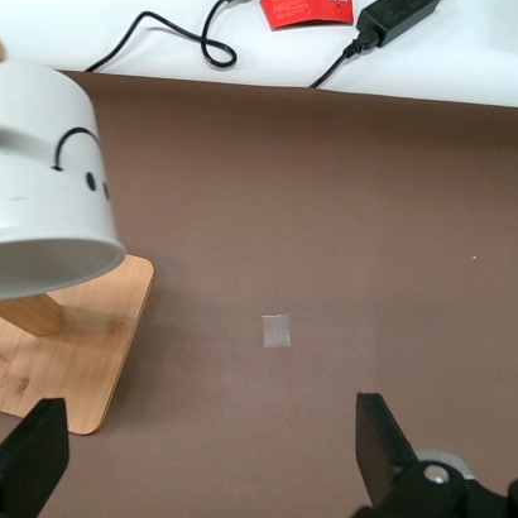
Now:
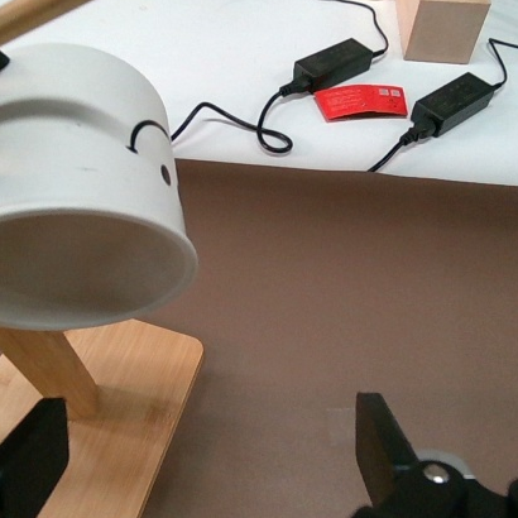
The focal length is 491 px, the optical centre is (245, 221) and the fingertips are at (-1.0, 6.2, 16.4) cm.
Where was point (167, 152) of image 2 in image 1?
[93, 155]
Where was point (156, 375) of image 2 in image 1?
[112, 295]
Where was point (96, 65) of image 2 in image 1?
[17, 81]
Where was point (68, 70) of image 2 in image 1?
out of view
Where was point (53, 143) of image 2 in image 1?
out of view
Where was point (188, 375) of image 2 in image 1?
[141, 293]
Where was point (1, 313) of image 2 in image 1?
out of view
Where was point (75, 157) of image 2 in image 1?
[5, 188]
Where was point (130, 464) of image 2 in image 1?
[95, 369]
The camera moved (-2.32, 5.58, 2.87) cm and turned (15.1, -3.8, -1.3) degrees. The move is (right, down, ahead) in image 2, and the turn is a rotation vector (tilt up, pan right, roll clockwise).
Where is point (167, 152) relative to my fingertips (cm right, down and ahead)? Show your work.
Same point in image 1: (93, 155)
Lens distortion: small
Corrected for the turn = (93, 155) rotated by (-15.1, 3.8, 1.3) degrees = (128, 282)
Shift in y = 282 - 152 = 130 px
Pixels from centre = 282 - 221 = 61 px
Depth = (focal length * move down - pixels from centre * move ahead) / shift = (491 * 5.58 - 61 * 2.87) / 130 = (2739.78 - 175.07) / 130 = 2564.71 / 130 = 19.7 cm
Right of the camera = (x - centre x) * depth / focal length = (167 - 245) * 19.7 / 491 = -3.1 cm
Down from the camera = (y - centre y) * depth / focal length = (152 - 221) * 19.7 / 491 = -2.8 cm
Offset = (right, down, depth) - fingertips = (-3.1, -2.8, 19.7) - (-1.0, 6.2, 16.4) = (-2.1, -9.0, 3.3) cm
Between the fingers? no
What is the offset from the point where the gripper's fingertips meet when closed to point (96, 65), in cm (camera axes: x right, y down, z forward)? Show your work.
Same point in image 1: (17, 81)
Lens distortion: small
Corrected for the turn = (17, 81) rotated by (-15.1, 3.8, 1.3) degrees = (65, 212)
Shift in y = 212 - 65 = 147 px
Pixels from centre = 212 - 221 = -9 px
Depth = (focal length * move down - pixels from centre * move ahead) / shift = (491 * 5.58 - (-9) * 2.87) / 147 = (2739.78 - (-25.83)) / 147 = 2765.61 / 147 = 18.8 cm
Right of the camera = (x - centre x) * depth / focal length = (96 - 245) * 18.8 / 491 = -5.7 cm
Down from the camera = (y - centre y) * depth / focal length = (65 - 221) * 18.8 / 491 = -6.0 cm
Offset = (right, down, depth) - fingertips = (-5.7, -6.0, 18.8) - (-1.0, 6.2, 16.4) = (-4.7, -12.2, 2.4) cm
Between the fingers? no
